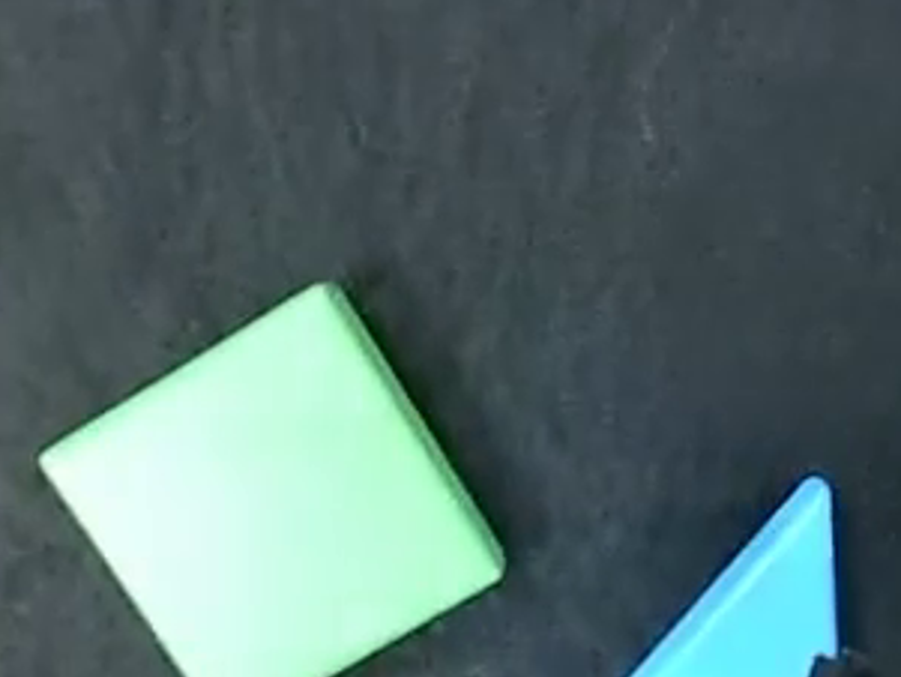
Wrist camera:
1. If the image were rotated 180 degrees, which side would the green square be on, left or right?
right
2. Does the right side of the frame lie nearer to the green square than the left side does?
no
